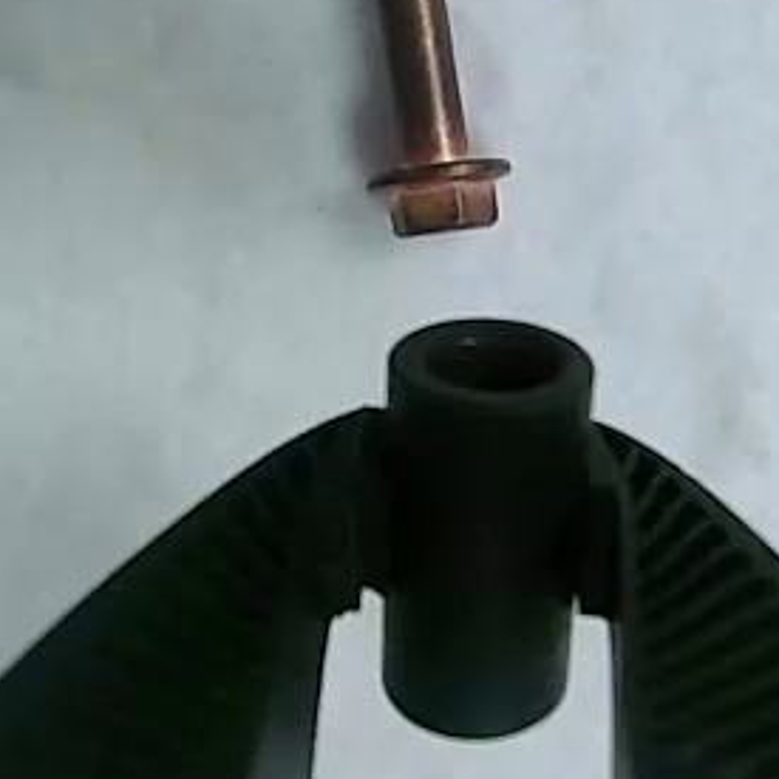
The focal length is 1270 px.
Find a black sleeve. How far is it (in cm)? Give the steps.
Position in the image: (485, 562)
Edge pixels: (491, 321), (491, 737)
Size in the image = 737 − 321 = 416 px
Actual size ≈ 4.4 cm
Depth = focal length × actual size / size in the image = 1270 × 4.4 / 416 = 13.4 cm
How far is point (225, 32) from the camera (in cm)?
18.8
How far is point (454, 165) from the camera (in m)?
0.178
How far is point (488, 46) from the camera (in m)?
0.191
